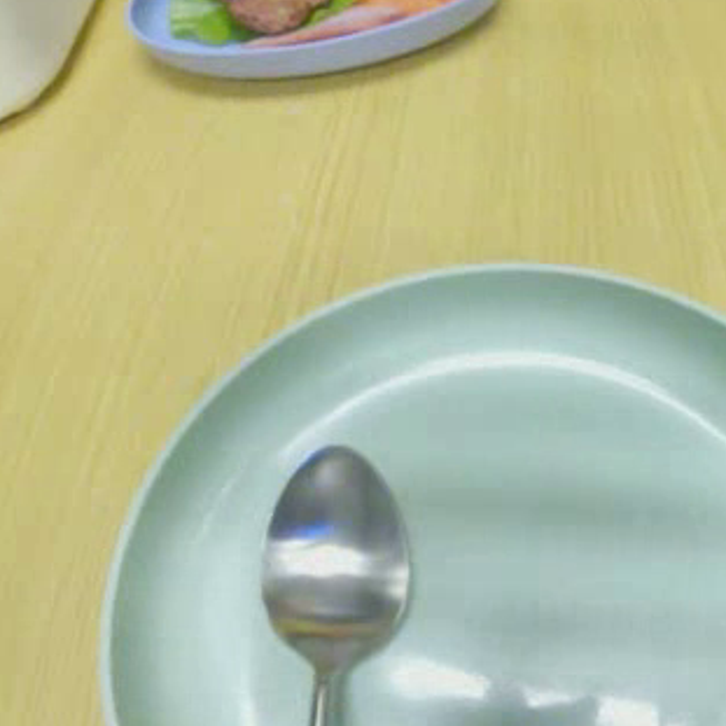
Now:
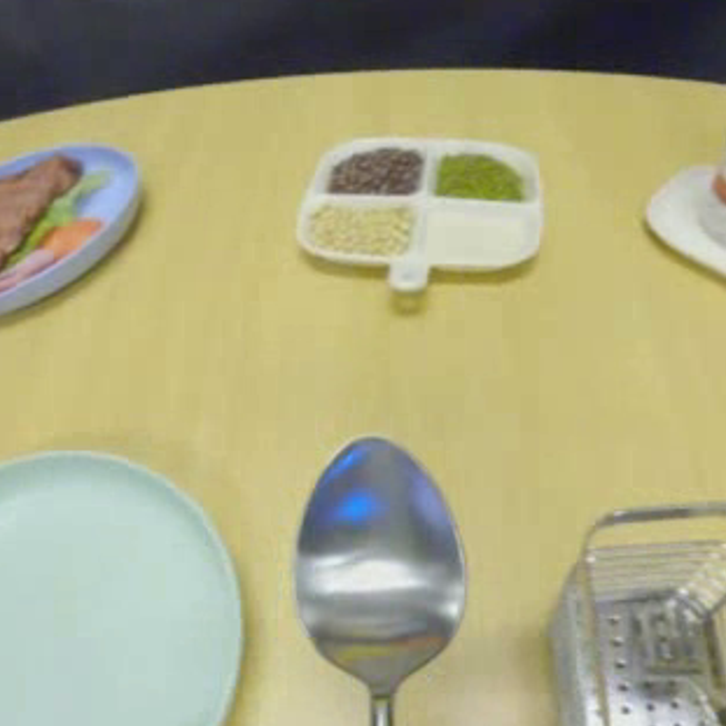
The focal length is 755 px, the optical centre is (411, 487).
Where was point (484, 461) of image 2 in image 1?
out of view
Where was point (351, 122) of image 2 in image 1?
out of view
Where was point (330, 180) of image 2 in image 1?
out of view
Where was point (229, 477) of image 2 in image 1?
out of view
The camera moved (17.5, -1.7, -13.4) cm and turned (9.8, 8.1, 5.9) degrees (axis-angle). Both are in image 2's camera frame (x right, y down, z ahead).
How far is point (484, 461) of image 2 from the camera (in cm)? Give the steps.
In image 1: out of view, so can't triangulate
Depth ≈ 37.5 cm
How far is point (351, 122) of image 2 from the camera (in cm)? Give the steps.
In image 1: out of view, so can't triangulate
Depth ≈ 58.0 cm
